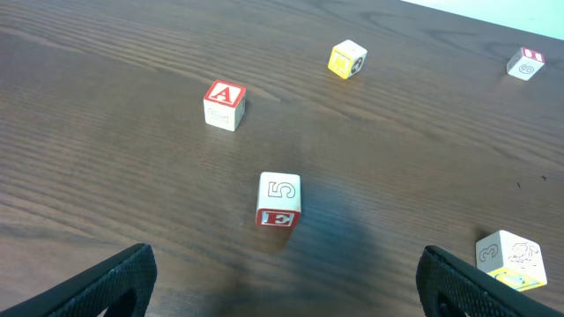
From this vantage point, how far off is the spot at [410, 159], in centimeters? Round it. 28 cm or so.
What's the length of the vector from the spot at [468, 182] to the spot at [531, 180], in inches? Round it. That's roughly 3 in.
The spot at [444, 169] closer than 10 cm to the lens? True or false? False.
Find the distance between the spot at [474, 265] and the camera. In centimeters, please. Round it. It's roughly 23 cm from the lens.
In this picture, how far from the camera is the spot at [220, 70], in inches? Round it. I'd say 13 in.
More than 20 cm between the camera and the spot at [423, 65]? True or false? True.
